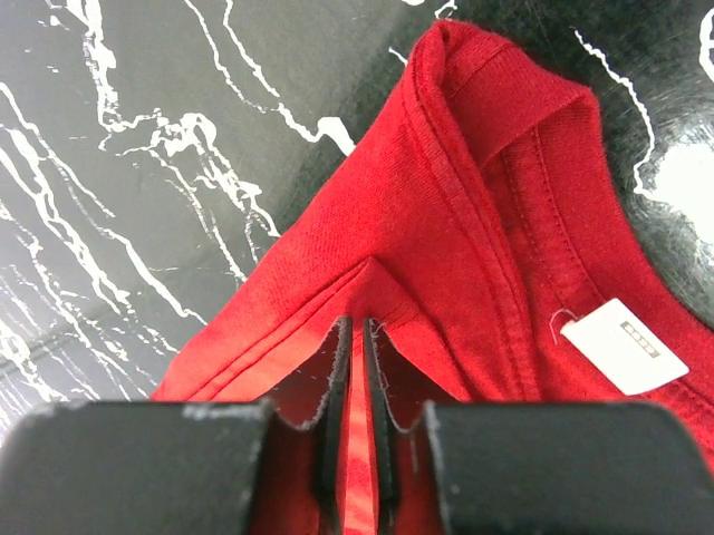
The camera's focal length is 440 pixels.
<question>Give me the depth of pixel x=248, y=357. (Unit: cm) Answer in JSON.</question>
<answer>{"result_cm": 17.7}</answer>
<question>Say how far pixel x=638, y=284 is from pixel x=549, y=184. (Unit: cm) Answer in JSON.</question>
<answer>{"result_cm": 3.7}</answer>
<question>Camera-to-pixel x=461, y=89 range, in cm? Answer in JSON.</question>
<answer>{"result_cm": 10.8}</answer>
<question>How far is pixel x=61, y=195 from me, looking through this camera, in cm? Answer in JSON.</question>
<answer>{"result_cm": 24.2}</answer>
<question>Who's farther from the camera here, pixel x=549, y=184 or pixel x=306, y=108? Answer in JSON.</question>
<answer>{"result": "pixel x=306, y=108"}</answer>
<question>Say the depth of pixel x=331, y=315. (Unit: cm) Answer in JSON.</question>
<answer>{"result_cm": 14.8}</answer>
<question>From where this photo was taken, how far away is pixel x=638, y=284, in cm? Answer in JSON.</question>
<answer>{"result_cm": 11.7}</answer>
